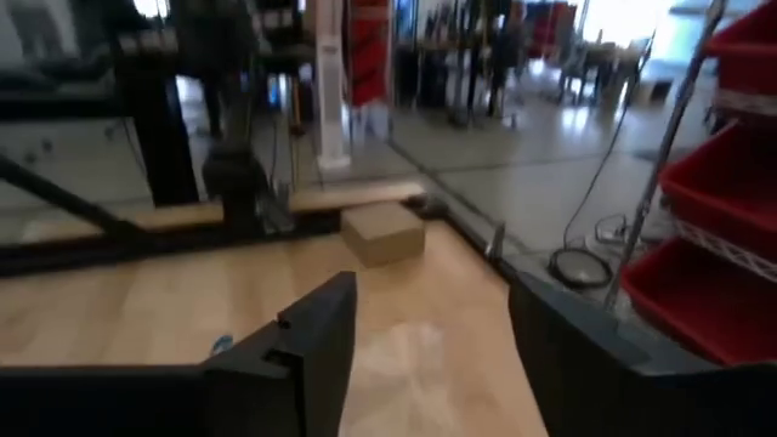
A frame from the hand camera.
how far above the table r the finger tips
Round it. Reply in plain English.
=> The tips are 29 cm up.
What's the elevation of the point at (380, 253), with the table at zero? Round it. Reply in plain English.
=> Its height is 2 cm.
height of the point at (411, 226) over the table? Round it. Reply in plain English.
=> It's 5 cm up.
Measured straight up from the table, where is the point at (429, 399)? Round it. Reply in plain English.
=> Its height is 0 cm.
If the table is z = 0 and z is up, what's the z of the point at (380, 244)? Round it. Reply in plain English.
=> It's 3 cm up.
